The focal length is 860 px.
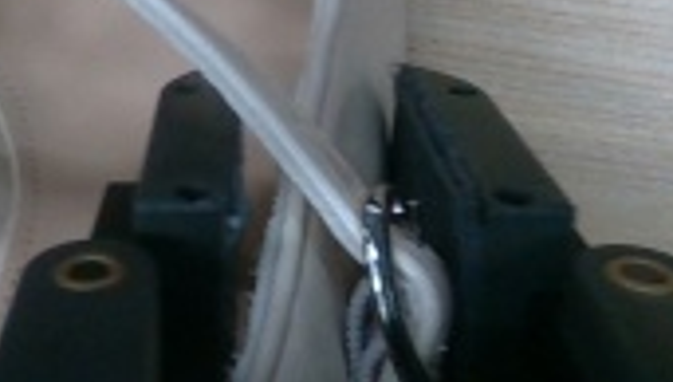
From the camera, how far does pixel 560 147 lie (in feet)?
0.461

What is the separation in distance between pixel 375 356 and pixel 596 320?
0.94 inches

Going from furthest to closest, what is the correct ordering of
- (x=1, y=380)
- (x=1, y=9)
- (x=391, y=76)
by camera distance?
(x=1, y=9)
(x=391, y=76)
(x=1, y=380)

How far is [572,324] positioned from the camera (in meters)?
0.074

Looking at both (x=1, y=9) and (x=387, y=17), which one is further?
(x=1, y=9)

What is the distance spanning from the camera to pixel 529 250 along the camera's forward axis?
3.07 inches

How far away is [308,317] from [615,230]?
0.069 meters

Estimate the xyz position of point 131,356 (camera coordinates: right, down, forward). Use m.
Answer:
(-0.015, 0.012, 0.063)

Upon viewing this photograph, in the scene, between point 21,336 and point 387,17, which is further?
point 387,17

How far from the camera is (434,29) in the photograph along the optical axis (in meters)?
0.145

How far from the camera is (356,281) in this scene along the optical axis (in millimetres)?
91

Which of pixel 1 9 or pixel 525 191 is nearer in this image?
pixel 525 191

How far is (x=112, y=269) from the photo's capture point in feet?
0.240

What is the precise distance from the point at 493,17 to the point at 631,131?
0.092 feet

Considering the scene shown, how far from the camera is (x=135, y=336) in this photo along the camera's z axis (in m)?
0.065

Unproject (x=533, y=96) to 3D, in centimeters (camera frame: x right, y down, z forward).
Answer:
(3.1, -1.6, 14.2)

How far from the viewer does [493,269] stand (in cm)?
7.8

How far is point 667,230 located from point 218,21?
0.258 ft

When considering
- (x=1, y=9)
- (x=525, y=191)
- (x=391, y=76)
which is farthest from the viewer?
(x=1, y=9)

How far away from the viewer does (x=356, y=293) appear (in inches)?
3.51

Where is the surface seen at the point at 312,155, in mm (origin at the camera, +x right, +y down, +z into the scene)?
(-2, -4, 84)

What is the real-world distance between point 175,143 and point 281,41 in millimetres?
60

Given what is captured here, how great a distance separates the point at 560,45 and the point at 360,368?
0.250 ft
